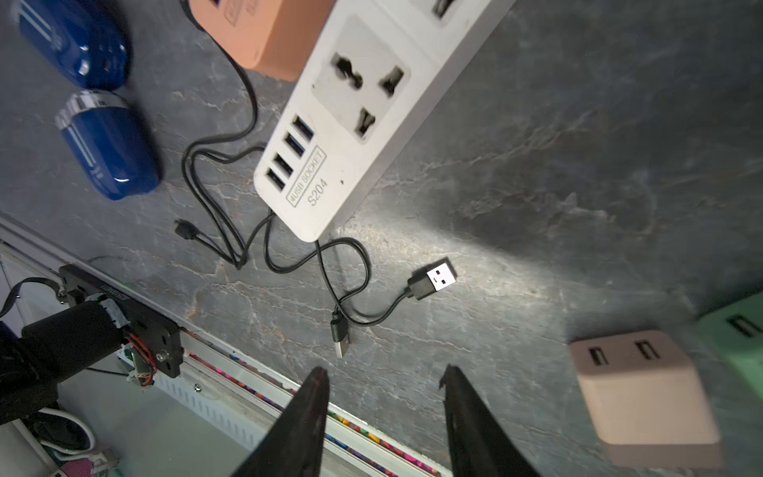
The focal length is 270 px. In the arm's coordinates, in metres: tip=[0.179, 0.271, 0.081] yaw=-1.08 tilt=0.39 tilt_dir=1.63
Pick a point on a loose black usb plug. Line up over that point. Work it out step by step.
Loose black usb plug: pixel (434, 279)
Where the gripper would land: (426, 289)
Offset right in the image ≈ 0.004 m
Offset up in the image ≈ 0.006 m
Image right, in the arm's axes = (cos(yaw), sin(yaw)) = (cos(-1.08), sin(-1.08)) = (0.471, -0.882)
Image up, in the arm's axes = (-sin(yaw), cos(yaw)) = (0.882, 0.471)
Move = offset right × image right + offset up × image up = 0.004 × (0.471, -0.882) + 0.006 × (0.882, 0.471) = (0.007, -0.001) m
Target = tip + move = (0.179, 0.271) + (0.007, -0.001) = (0.186, 0.270) m
Length of the move = √(0.007² + (-0.001)²) = 0.007 m
Lined up already (within 0.02 m)? 0.007 < 0.02, so yes
